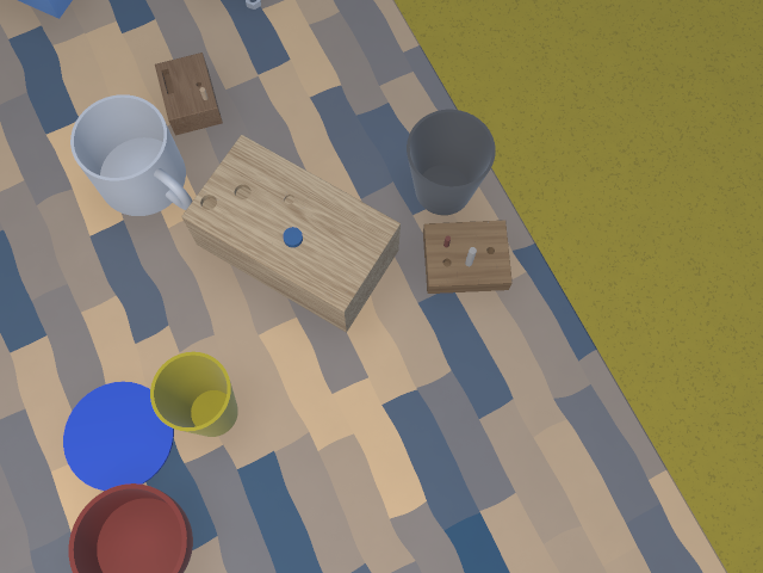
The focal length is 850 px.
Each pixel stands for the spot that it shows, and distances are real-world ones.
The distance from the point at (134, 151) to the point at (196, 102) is 8.4 cm.
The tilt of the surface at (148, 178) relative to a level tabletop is 89°.
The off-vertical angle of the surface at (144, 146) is 90°.
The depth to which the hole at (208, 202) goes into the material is 0.8 cm.
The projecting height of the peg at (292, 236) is 0.7 cm.
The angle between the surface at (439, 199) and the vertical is 8°.
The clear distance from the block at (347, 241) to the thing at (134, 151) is 1.1 cm.
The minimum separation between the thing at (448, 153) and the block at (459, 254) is 1.4 cm.
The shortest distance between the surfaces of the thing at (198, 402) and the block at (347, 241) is 10.0 cm.
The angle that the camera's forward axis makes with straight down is 18°.
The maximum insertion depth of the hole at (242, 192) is 0.7 cm.
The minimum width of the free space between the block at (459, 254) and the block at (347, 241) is 2.6 cm.
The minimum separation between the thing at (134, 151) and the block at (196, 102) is 1.1 cm.
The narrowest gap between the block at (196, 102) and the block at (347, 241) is 6.1 cm.
